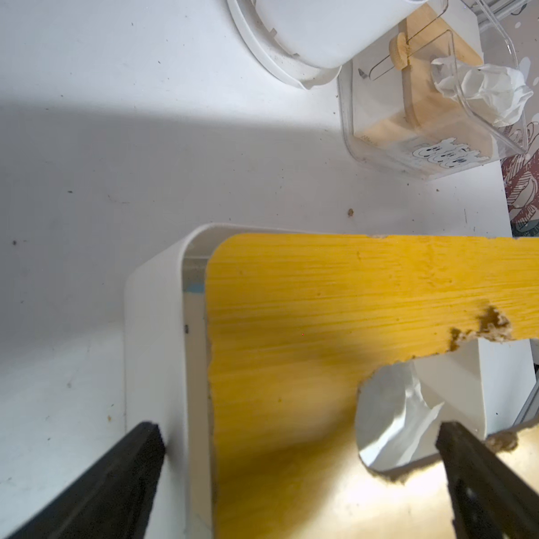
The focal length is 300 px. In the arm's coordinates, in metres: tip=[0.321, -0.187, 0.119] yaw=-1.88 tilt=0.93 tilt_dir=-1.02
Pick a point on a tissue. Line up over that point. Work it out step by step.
Tissue: at (494, 88)
Where the gripper would land: (302, 434)
Error right in the image: about 0.171 m
Error up in the image: about 0.192 m
Image right, in the arm's axes = (cos(yaw), sin(yaw)) = (cos(-1.88), sin(-1.88)) = (-0.304, -0.953)
Image up, in the arm's axes = (-sin(yaw), cos(yaw)) = (0.953, -0.304)
Move = error right * image right + error up * image up = 0.171 * (-0.304, -0.953) + 0.192 * (0.953, -0.304) = (0.131, -0.221) m
Goal = tip + move = (0.321, -0.187) + (0.131, -0.221) = (0.452, -0.408) m
Length of the move = sqrt(0.131^2 + (-0.221)^2) = 0.257 m
Lined up already (within 0.02 m)? 0.257 >= 0.02, so no
